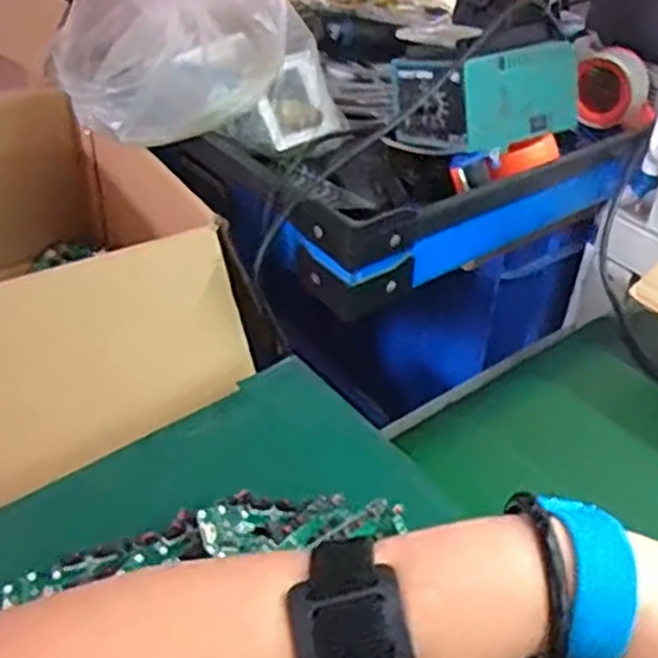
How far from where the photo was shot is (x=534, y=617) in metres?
0.254

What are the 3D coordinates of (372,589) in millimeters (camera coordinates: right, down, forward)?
(14, 84, 256)

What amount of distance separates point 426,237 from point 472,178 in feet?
0.281

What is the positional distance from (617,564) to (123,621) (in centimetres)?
15.7

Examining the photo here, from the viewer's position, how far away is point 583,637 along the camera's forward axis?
0.252 meters

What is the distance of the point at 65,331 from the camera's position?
59.2cm

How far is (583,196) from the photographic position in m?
0.799

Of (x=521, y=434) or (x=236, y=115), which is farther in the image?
(x=236, y=115)

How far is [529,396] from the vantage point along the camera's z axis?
2.064ft

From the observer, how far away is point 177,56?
29.73 inches

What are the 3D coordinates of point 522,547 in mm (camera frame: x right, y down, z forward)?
(64, 72, 261)

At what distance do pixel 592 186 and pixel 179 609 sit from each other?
0.676 metres

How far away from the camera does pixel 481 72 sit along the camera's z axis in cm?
70.0

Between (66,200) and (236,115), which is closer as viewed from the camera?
(236,115)

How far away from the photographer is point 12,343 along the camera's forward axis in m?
0.576

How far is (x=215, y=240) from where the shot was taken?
0.637 metres

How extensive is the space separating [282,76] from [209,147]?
0.138 metres

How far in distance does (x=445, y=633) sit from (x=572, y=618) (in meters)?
0.041

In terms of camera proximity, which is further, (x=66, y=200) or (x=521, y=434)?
(x=66, y=200)

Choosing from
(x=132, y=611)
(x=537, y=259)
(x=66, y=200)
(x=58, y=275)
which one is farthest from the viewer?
(x=66, y=200)

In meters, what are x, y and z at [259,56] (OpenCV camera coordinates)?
(-0.070, -0.272, 0.779)

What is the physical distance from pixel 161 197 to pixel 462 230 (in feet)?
1.418

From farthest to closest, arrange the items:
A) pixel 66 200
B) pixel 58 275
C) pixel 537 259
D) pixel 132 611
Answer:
pixel 66 200 → pixel 537 259 → pixel 58 275 → pixel 132 611
